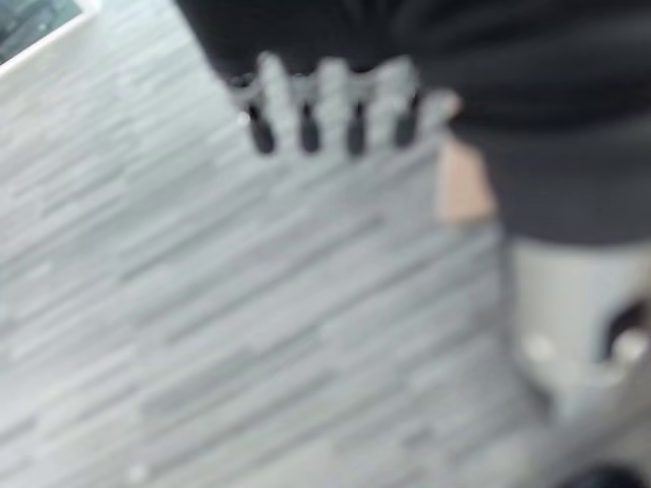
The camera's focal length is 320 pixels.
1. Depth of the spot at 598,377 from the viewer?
Somewhere near 7.1in.
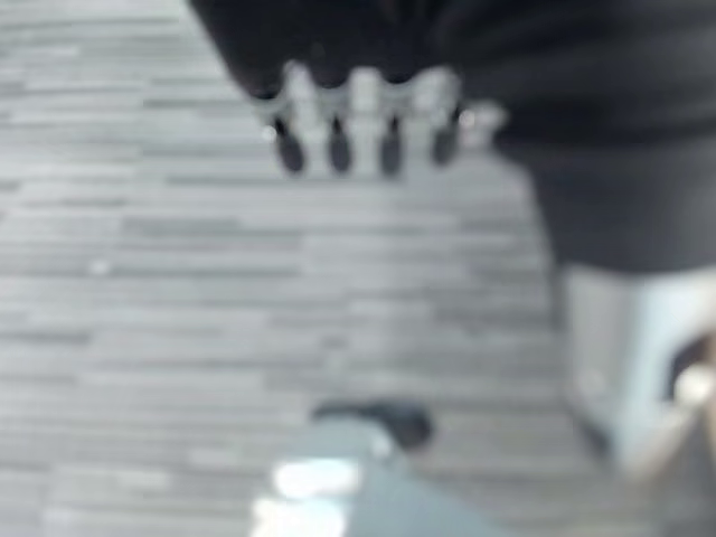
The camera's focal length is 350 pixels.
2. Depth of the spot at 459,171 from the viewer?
Somewhere near 26.0in.
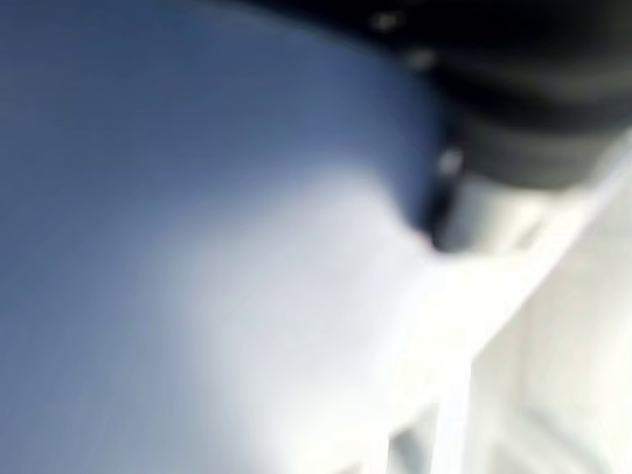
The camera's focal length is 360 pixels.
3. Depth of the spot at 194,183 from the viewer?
Somewhere near 2.7in.
